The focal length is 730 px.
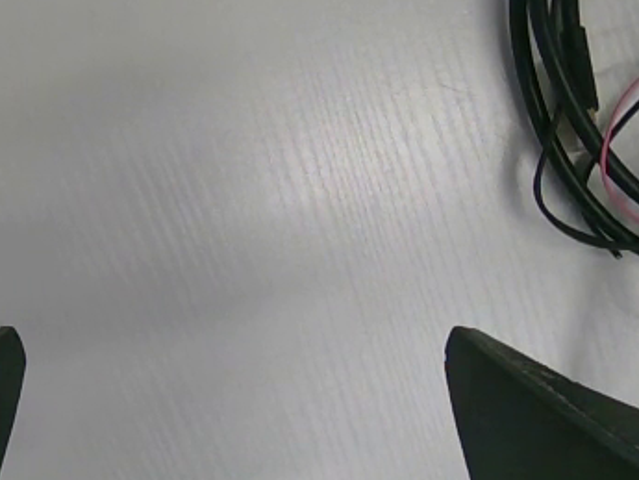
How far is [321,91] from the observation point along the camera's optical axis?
23.9cm

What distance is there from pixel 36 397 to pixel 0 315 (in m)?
0.03

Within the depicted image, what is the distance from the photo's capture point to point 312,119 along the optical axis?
0.24 metres

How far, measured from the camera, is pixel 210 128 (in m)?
0.23

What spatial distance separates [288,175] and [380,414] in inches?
3.45

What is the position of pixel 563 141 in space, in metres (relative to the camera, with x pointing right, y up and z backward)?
(0.079, 0.032, -0.248)

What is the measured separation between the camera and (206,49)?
0.764 feet

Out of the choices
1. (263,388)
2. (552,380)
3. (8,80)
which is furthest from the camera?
(263,388)

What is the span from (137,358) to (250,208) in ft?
0.21

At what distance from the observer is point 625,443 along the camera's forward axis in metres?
0.09

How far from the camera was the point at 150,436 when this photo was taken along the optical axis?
0.24 metres

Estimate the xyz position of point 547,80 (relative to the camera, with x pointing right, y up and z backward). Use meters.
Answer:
(0.073, 0.051, -0.246)

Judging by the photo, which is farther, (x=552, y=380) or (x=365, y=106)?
(x=365, y=106)

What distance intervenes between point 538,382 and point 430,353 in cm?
14.0

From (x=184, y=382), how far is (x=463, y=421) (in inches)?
4.84

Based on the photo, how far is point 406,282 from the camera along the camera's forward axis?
24.9 centimetres

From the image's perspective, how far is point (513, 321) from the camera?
10.07 inches

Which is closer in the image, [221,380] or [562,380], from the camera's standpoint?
[562,380]

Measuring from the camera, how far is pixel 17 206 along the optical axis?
0.23 metres

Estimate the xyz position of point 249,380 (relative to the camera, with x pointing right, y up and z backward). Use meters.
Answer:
(-0.024, -0.048, -0.244)

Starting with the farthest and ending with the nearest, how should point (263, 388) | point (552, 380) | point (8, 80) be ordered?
point (263, 388)
point (8, 80)
point (552, 380)

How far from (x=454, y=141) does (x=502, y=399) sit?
13.8cm

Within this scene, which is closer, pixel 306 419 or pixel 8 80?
pixel 8 80
